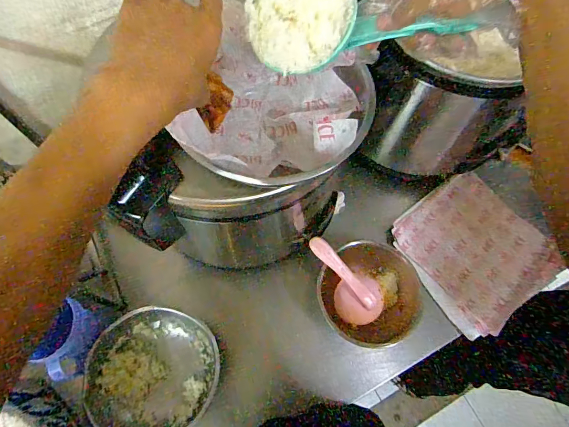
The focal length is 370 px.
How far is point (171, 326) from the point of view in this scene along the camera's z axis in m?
0.695

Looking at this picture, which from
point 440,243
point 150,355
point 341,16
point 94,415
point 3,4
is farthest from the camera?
point 440,243

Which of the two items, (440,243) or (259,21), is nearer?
(259,21)

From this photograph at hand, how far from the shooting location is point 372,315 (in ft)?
2.204

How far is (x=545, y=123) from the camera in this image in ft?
2.155

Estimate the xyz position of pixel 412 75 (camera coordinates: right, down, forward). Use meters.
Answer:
(0.241, -0.258, 0.689)

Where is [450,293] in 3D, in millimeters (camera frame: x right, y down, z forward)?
(346, 164, 764)

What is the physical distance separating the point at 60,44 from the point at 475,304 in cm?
89.4

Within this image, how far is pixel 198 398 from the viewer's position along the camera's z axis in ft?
2.146

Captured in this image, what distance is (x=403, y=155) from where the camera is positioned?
2.654ft

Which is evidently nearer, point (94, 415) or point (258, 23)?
point (258, 23)

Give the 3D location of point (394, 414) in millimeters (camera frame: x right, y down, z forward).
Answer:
(446, 813, 1490)

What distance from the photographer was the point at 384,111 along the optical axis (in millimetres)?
770

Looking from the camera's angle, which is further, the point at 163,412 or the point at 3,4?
the point at 163,412

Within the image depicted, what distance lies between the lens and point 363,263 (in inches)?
29.15

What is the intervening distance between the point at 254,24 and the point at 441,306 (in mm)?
651

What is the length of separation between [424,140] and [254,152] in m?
0.476

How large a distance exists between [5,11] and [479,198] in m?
0.919

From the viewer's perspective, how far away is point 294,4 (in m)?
0.317

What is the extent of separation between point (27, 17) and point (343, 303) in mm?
684

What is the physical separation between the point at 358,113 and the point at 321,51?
0.324 ft

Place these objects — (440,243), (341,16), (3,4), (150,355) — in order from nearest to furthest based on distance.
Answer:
1. (341,16)
2. (3,4)
3. (150,355)
4. (440,243)

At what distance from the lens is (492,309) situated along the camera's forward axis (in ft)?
2.471
